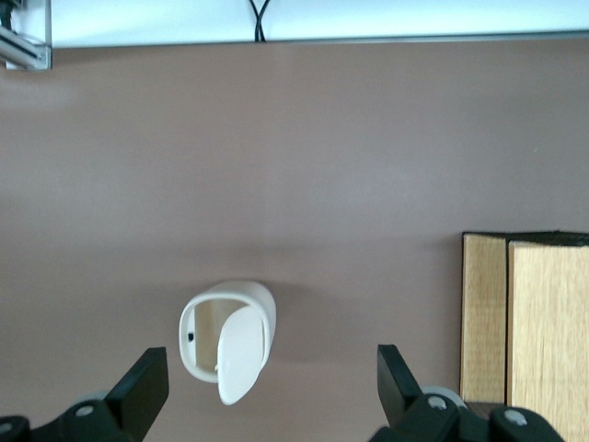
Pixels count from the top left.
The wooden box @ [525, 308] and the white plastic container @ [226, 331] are 15.8 inches apart.
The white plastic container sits 19.7 inches from the camera.
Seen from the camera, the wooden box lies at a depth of 18.0 inches.
